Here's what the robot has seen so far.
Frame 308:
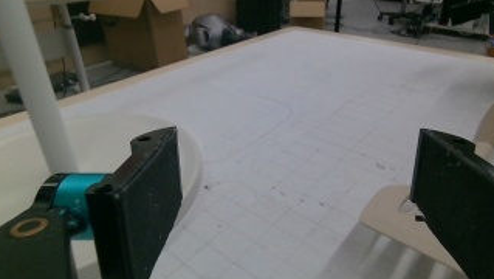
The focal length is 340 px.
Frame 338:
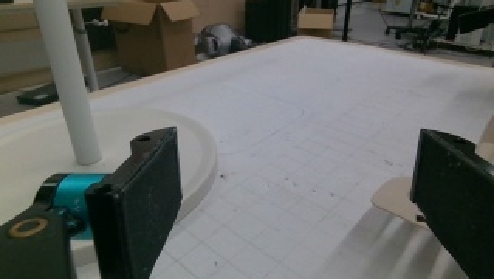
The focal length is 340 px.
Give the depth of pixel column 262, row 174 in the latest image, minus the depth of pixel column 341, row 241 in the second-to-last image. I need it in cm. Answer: 6.6 centimetres.
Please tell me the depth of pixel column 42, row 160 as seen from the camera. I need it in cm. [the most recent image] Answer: About 28.3 centimetres.
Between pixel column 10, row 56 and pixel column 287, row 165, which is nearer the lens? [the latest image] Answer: Pixel column 287, row 165.
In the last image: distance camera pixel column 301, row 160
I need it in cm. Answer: About 30.0 centimetres.
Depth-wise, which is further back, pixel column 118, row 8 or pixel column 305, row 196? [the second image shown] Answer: Pixel column 118, row 8.
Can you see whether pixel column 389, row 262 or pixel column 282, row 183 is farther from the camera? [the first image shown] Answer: Pixel column 282, row 183.
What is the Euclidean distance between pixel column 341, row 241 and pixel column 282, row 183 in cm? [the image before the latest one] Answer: About 6.9 centimetres.
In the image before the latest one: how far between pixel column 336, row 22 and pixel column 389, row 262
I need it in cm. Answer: About 172.9 centimetres.
